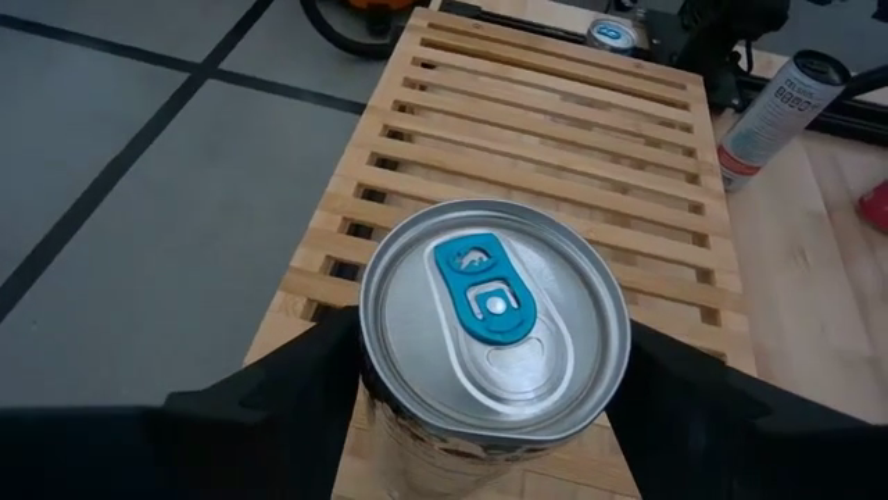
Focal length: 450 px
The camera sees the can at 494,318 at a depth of 9cm.
